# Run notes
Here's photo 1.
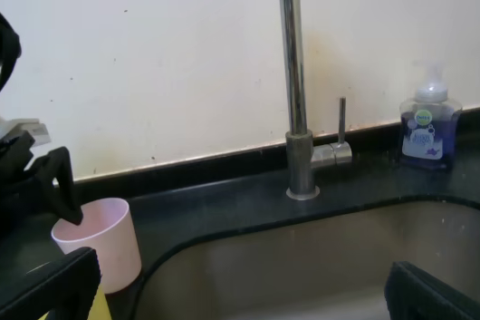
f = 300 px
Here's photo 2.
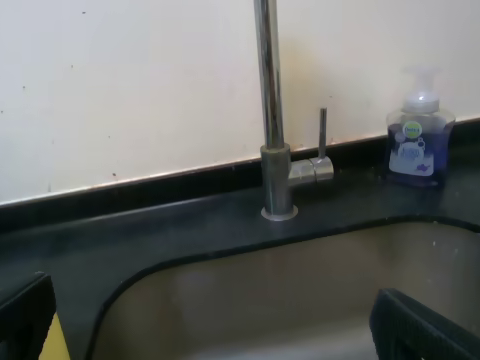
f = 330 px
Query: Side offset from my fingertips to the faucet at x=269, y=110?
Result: Right by 64 mm.
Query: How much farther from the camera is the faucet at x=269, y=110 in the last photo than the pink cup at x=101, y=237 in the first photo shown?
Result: 107 mm.
